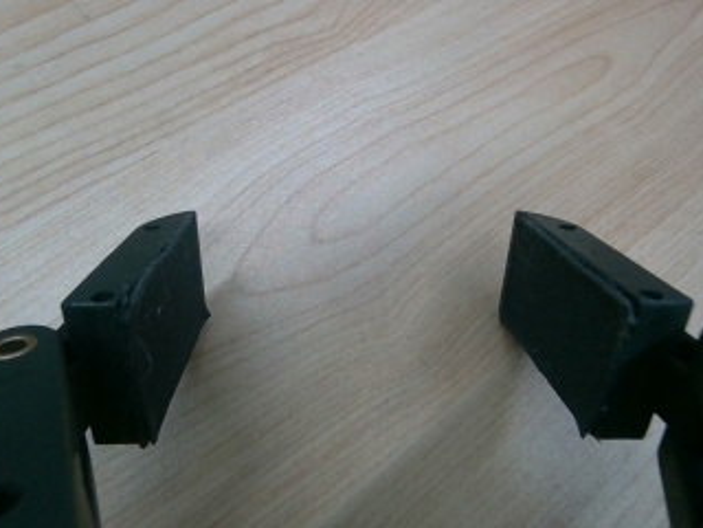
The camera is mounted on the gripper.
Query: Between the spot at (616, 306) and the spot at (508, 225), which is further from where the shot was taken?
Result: The spot at (508, 225)
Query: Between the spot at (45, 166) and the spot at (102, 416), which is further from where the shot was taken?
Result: The spot at (45, 166)
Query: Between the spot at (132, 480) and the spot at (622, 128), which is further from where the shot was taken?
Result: The spot at (622, 128)
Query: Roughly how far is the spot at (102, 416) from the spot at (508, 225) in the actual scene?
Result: Around 0.095 metres
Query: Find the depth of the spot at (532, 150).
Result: Around 0.128 metres
